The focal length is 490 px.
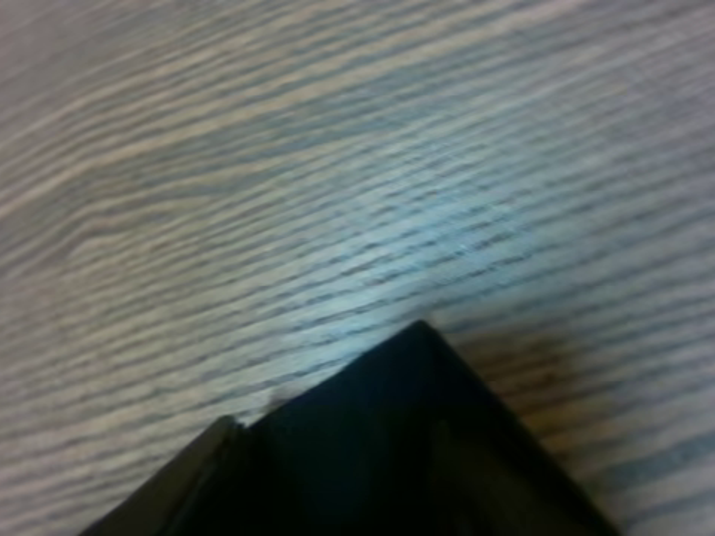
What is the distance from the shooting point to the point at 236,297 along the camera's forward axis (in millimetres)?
119

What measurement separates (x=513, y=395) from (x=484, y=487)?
4.0 cm

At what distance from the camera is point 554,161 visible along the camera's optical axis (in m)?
0.108

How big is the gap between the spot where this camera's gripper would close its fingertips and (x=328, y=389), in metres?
0.014

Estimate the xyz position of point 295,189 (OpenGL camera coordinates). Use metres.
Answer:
(-0.015, 0.019, -0.120)

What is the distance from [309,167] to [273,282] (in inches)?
1.17

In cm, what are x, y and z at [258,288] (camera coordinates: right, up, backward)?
(-2.4, -0.5, -11.8)

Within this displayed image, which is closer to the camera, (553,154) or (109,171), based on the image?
(553,154)

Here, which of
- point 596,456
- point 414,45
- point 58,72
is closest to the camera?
point 596,456

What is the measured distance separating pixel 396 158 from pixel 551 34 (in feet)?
0.148

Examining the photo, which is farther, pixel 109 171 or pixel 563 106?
pixel 109 171

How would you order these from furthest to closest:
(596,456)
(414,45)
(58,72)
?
1. (58,72)
2. (414,45)
3. (596,456)

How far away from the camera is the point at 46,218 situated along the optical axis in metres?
0.135

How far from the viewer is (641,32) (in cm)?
10.8

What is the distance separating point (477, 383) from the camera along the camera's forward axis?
0.341 feet

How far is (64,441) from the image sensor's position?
123 millimetres

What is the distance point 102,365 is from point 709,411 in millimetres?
138

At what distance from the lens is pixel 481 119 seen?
4.44 inches

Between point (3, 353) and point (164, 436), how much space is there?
0.056 metres

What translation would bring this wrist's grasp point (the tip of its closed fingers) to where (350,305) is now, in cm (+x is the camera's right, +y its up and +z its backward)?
(0.3, 2.6, -1.8)

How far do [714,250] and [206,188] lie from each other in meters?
0.115

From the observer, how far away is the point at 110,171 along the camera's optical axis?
0.132 metres

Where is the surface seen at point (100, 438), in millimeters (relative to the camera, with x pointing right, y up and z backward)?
(-66, -44, -121)

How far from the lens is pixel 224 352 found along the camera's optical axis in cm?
11.7

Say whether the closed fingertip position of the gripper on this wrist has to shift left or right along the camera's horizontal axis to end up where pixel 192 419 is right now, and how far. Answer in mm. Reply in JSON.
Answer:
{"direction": "left", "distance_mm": 36}

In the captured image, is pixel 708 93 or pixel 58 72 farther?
pixel 58 72

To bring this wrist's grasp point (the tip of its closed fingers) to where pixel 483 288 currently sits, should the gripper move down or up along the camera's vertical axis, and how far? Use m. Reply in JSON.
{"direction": "up", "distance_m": 0.030}
